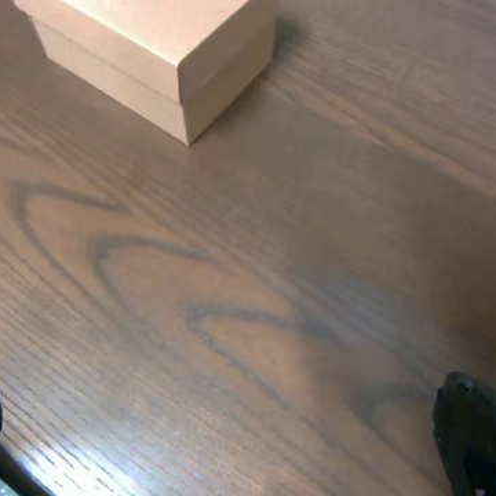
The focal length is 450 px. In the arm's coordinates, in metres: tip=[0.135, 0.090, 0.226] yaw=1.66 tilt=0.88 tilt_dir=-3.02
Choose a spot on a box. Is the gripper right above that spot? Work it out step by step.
Box: at (172, 54)
Spot straight below the gripper: (226, 445)
Error right in the image ≈ -0.037 m
Error up in the image ≈ 0.253 m
Image right, in the arm's axes = (cos(yaw), sin(yaw)) = (cos(1.66), sin(1.66)) = (-0.089, 0.996)
Image up, in the arm's axes = (-sin(yaw), cos(yaw)) = (-0.996, -0.089)
Move = error right · image right + error up · image up = -0.037 · (-0.089, 0.996) + 0.253 · (-0.996, -0.089) = (-0.249, -0.059) m
New position = tip + move = (0.135, 0.090) + (-0.249, -0.059) = (-0.114, 0.031) m
Distance to move = √((-0.249)² + (-0.059)²) = 0.256 m
Lined up (within 0.02 m)? 0.256 ≥ 0.02, so no
